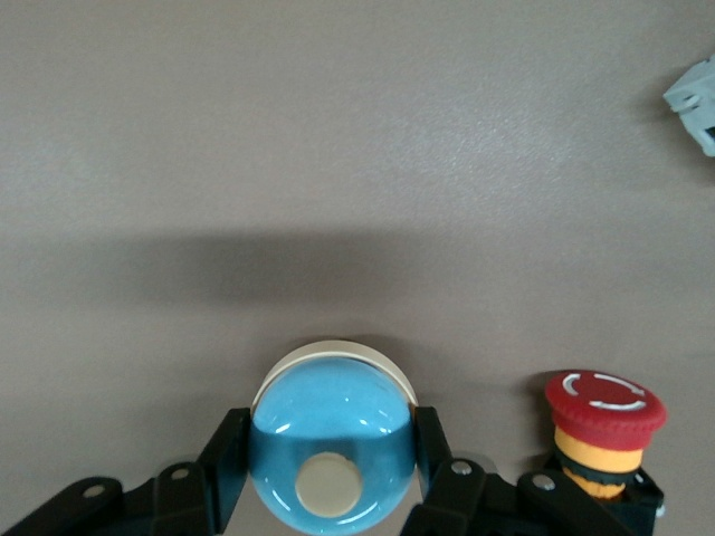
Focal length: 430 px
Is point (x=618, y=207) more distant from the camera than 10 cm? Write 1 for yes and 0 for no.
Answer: 1
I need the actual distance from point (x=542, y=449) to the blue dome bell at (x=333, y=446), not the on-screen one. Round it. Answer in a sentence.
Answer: My estimate is 10 cm.
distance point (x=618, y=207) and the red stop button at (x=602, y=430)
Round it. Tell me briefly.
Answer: Just about 8 cm.
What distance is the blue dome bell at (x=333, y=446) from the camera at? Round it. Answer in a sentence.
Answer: The camera is 13 cm from the blue dome bell at (x=333, y=446).
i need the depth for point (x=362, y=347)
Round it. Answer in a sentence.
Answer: Its depth is about 16 cm.
